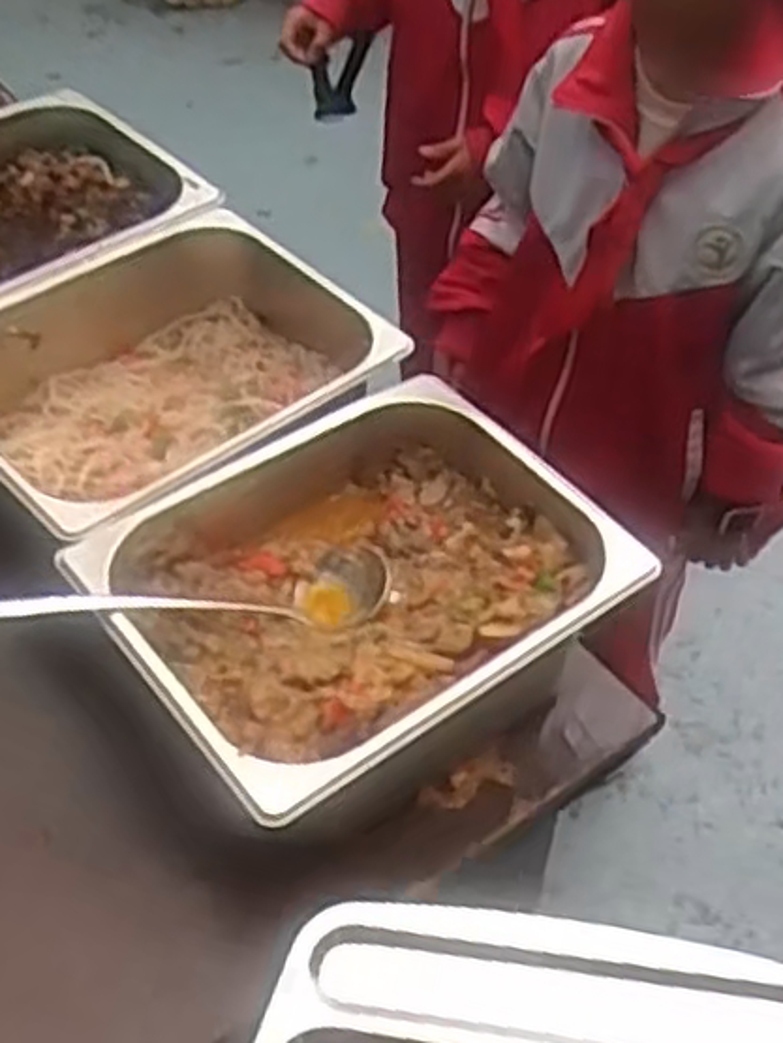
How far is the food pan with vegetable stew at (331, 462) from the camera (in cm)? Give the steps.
Endpoints: (194, 779), (607, 515)
Real size ~ 35.2 cm
Size in the image = sqrt((607 - 194)**2 + (779 - 515)**2) = 490 px
Focal length ~ 1200 px
Depth = focal length * real size / size in the image = 1200 * 35.2 / 490 = 86.2 cm
